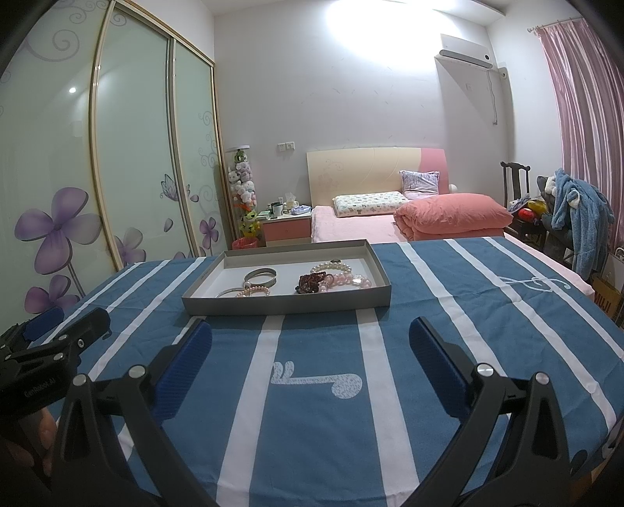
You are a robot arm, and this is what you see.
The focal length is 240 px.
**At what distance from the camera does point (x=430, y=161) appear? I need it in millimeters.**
2103 mm.

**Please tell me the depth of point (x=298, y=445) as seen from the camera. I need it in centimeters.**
15 cm.

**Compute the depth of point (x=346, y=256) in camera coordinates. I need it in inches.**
20 in.

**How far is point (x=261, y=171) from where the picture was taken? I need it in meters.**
2.27 m.

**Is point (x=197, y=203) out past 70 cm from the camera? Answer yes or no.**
Yes.

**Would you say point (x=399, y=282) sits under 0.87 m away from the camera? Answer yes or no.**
Yes.

